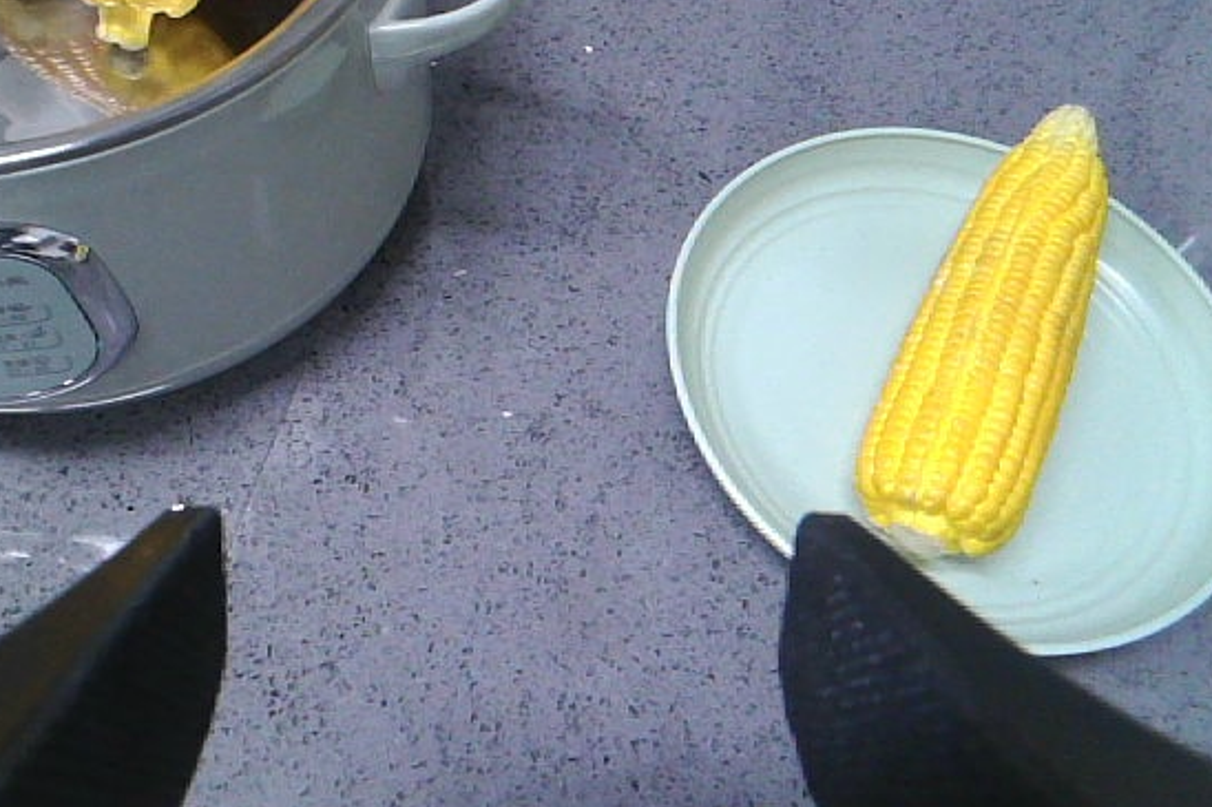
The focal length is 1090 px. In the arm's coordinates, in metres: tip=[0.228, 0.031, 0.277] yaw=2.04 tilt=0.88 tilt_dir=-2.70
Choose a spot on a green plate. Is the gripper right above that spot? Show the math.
Green plate: at (781, 310)
Spot straight below the gripper: (470, 805)
Gap right in the picture ≈ 0.107 m
Gap up in the picture ≈ 0.163 m
Picture right, in the arm's axes = (cos(yaw), sin(yaw)) = (cos(2.04), sin(2.04)) = (-0.452, 0.892)
Picture up, in the arm's axes = (-sin(yaw), cos(yaw)) = (-0.892, -0.452)
Move = gap right × picture right + gap up × picture up = 0.107 × (-0.452, 0.892) + 0.163 × (-0.892, -0.452) = (-0.194, 0.022) m
Goal = tip + move = (0.228, 0.031) + (-0.194, 0.022) = (0.034, 0.053) m
Distance to move = √((-0.194)² + 0.022²) = 0.195 m
Lined up (within 0.02 m)? 0.195 ≥ 0.02, so no
